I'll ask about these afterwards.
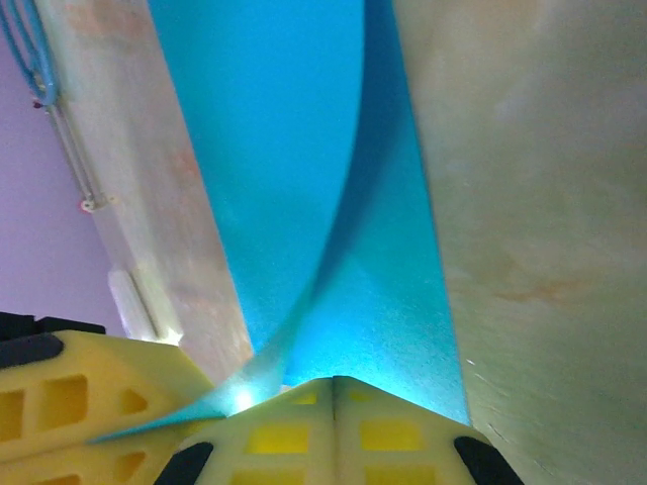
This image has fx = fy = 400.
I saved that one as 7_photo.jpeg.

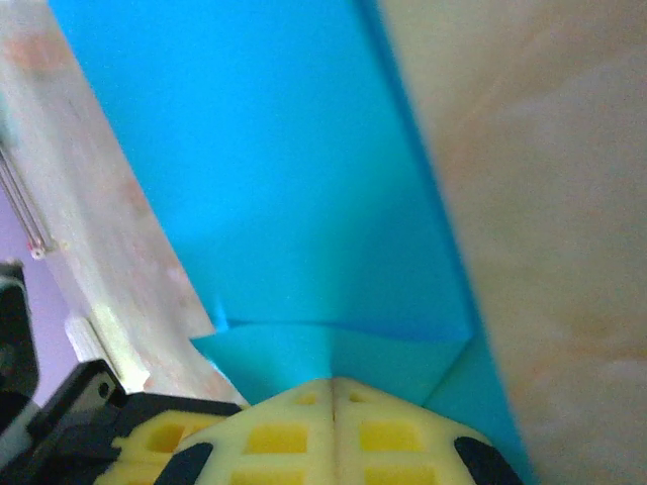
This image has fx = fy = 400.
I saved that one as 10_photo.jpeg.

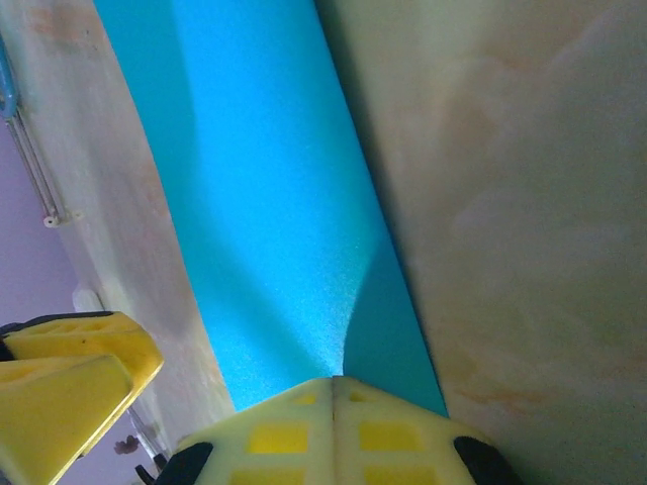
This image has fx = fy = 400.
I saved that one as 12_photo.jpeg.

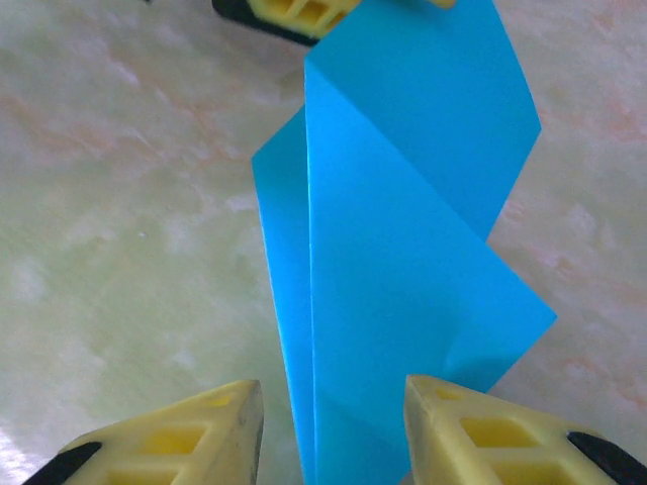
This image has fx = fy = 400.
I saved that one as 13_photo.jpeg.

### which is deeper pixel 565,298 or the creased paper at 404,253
pixel 565,298

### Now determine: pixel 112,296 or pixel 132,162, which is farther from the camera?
pixel 132,162

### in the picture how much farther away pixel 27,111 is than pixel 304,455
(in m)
0.043

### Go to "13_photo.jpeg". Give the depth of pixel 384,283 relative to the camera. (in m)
0.103

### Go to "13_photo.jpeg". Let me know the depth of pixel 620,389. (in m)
0.145

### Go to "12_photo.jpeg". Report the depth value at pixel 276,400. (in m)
0.079

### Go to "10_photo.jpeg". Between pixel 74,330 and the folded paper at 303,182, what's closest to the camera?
folded paper at 303,182

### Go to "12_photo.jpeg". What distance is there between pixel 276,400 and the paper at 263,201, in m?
0.042

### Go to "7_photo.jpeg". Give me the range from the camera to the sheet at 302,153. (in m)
0.096

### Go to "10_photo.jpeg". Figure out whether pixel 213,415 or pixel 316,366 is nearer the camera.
pixel 316,366

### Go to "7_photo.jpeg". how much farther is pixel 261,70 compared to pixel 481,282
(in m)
0.030

